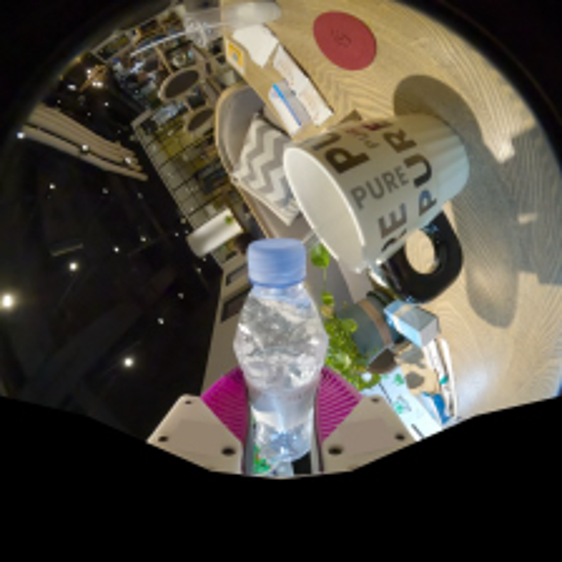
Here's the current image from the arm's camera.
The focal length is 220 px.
**Distance, the surface at x=189, y=342 to the white cup seen at x=377, y=181 (feet)? A rough figure will do. Tell me briefly.**
About 13 feet.

**i need the depth for the surface at x=149, y=262
(in feet) A rough figure will do. Answer in a sentence.**
It's roughly 13 feet from the lens.

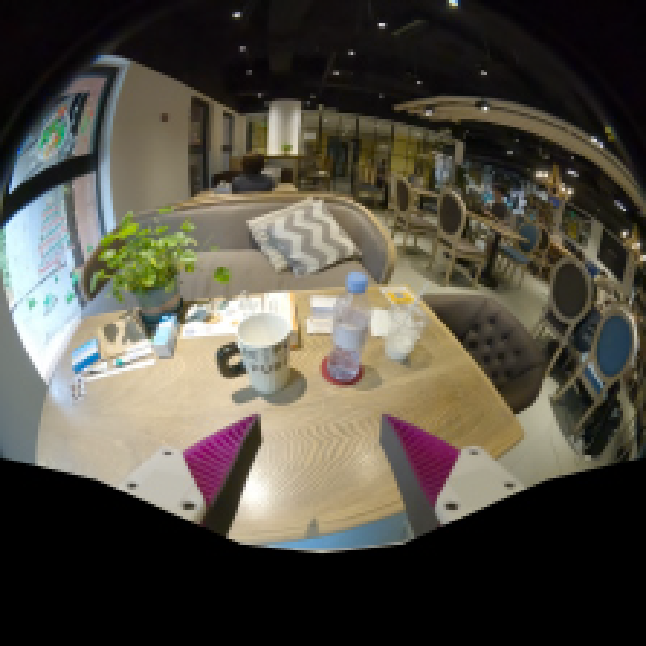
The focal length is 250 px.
**Distance, the potted plant seen at x=143, y=267 to the surface at x=224, y=198 (feet)? A rough figure will do. Tell me briefly.**
About 4 feet.

**i need the depth for the wooden tabletop seen at x=172, y=435
(in feet) A rough figure will do. Answer in a sentence.**
It's roughly 1 foot from the lens.

